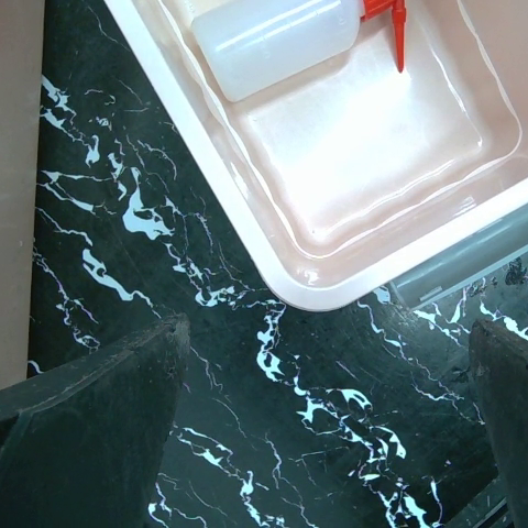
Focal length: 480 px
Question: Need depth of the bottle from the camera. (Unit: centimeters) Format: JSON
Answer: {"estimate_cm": 30.6}

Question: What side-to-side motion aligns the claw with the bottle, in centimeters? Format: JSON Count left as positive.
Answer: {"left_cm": 4.2}

